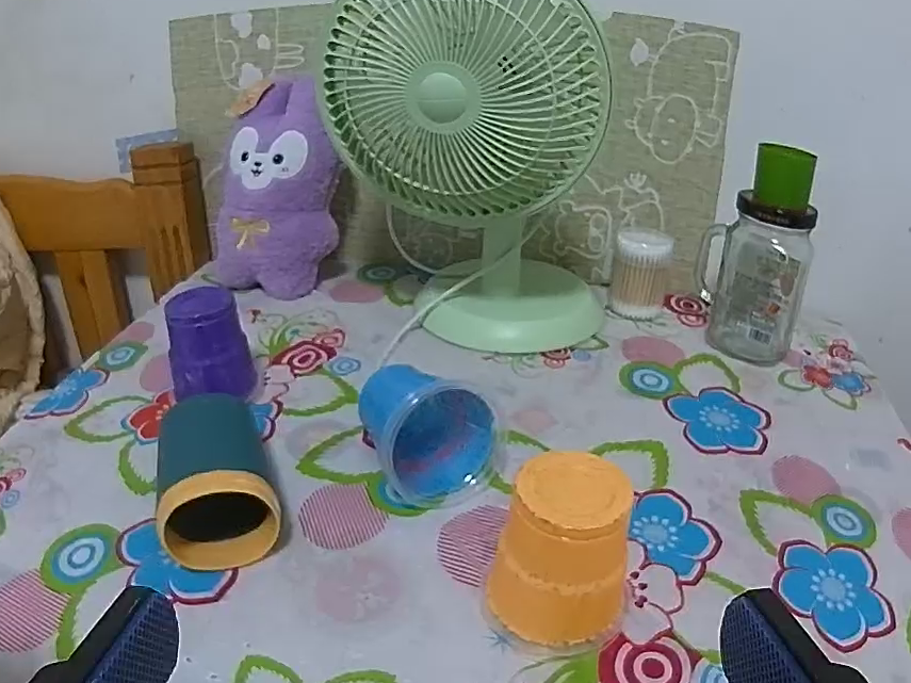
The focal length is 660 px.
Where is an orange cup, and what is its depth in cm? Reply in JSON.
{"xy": [556, 583], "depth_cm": 27.7}
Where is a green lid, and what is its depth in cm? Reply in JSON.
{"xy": [781, 169], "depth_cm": 45.6}
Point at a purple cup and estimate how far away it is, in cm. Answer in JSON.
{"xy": [207, 338], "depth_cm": 43.7}
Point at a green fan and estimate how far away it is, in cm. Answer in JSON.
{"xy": [467, 83], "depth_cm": 39.4}
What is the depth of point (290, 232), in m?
0.603
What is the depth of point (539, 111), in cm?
40.3
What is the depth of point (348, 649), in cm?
30.0
